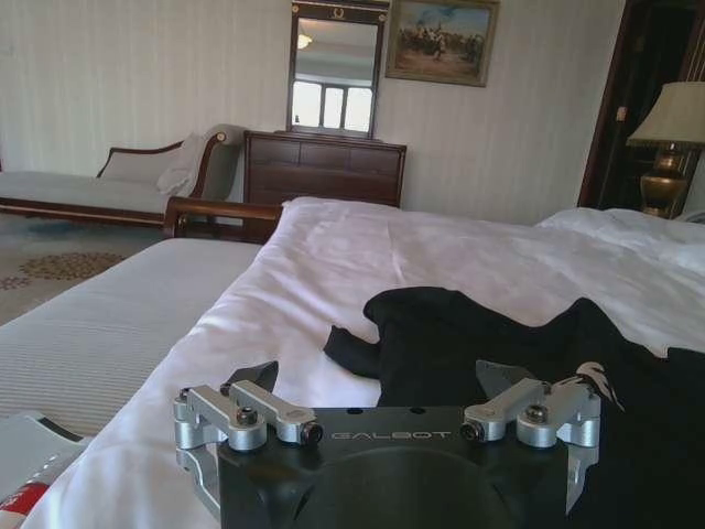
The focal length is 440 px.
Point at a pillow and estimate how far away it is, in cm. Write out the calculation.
Pixel: (182, 171)
Opposite edges: (167, 193), (202, 141)
Apparent size = sqrt((202 - 167)**2 + (193 - 141)**2) = 63 px
Actual size ~ 44.6 cm
Depth = focal length * actual size / apparent size = 440 * 44.6 / 63 = 311.5 cm
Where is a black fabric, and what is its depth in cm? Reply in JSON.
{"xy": [644, 482], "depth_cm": 34.5}
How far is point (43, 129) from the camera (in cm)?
345.3
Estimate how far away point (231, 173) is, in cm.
330.5
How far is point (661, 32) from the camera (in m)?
3.069
